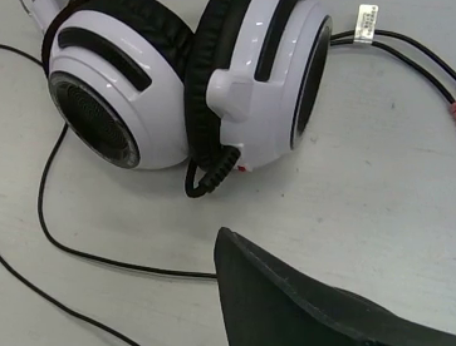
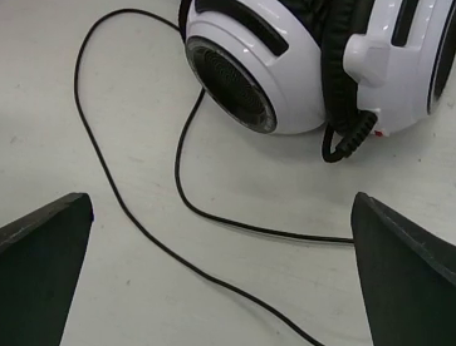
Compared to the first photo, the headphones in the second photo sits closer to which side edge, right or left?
right

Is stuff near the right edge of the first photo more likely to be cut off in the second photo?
yes

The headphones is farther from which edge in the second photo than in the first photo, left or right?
left

